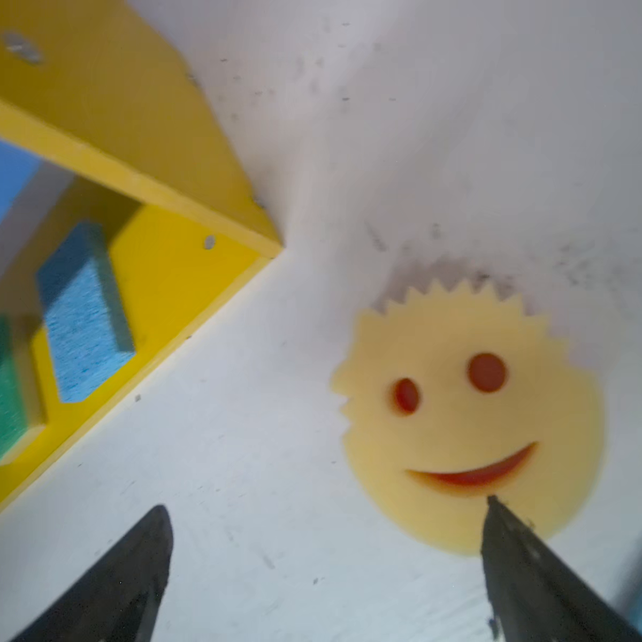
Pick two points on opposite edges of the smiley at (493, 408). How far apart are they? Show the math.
Physical span ≈ 10.0 cm
Edges: (344, 448), (596, 382)
Span in the image = √((596 - 344)² + (448 - 382)²) = 260 px
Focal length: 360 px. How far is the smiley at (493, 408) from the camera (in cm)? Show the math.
Depth = focal length · physical span / span in the image = 360 · 10.0 / 260 = 13.8 cm
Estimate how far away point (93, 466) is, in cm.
30.2
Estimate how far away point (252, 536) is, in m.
0.226
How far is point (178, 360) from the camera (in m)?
0.270
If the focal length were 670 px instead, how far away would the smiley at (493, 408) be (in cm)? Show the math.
Depth = focal length · physical span / span in the image = 670 · 10.0 / 260 = 25.8 cm
